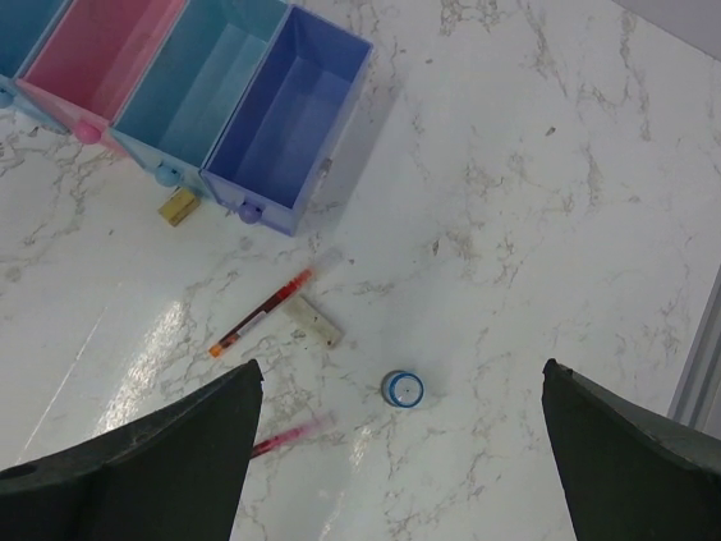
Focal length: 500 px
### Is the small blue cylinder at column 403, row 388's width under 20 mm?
no

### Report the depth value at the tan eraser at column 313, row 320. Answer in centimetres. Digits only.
44

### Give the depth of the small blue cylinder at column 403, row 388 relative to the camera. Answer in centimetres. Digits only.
39

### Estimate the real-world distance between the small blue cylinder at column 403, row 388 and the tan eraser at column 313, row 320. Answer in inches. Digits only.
4

